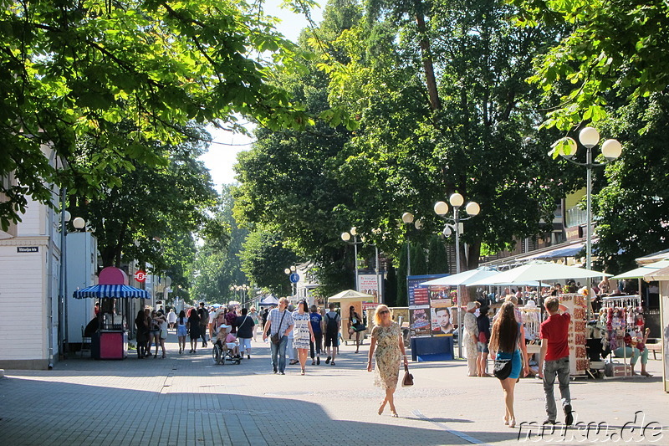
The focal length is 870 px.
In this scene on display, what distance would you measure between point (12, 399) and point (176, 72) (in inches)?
285

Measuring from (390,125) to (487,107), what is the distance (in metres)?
3.66

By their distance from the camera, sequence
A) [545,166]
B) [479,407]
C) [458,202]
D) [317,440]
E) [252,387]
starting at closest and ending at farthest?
1. [317,440]
2. [479,407]
3. [252,387]
4. [458,202]
5. [545,166]

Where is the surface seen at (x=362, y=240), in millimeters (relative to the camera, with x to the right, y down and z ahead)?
(1285, 806, 39844)

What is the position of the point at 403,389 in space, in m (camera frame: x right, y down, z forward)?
(1.31, 3.17, 16.53)

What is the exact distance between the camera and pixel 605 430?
33.9 feet

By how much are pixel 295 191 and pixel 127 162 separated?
33329mm

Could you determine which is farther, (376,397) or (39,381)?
(39,381)

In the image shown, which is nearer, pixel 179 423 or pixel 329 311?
pixel 179 423

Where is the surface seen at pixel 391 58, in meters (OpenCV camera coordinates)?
(2.12, -6.09, 32.12)

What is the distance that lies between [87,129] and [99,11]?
169cm

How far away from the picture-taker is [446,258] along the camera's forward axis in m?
51.0

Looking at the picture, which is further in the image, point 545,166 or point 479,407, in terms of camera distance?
point 545,166

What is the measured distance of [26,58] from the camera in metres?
11.3

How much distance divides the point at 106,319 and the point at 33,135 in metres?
18.0

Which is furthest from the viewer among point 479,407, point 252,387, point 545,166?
point 545,166

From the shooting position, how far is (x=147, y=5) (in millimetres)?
10039

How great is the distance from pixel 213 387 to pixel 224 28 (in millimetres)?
10164

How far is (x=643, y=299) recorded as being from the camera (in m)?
31.1

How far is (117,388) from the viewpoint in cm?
1806

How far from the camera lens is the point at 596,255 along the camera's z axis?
100.0 feet

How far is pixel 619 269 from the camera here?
29.9 meters

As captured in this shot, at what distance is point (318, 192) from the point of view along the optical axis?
44906mm
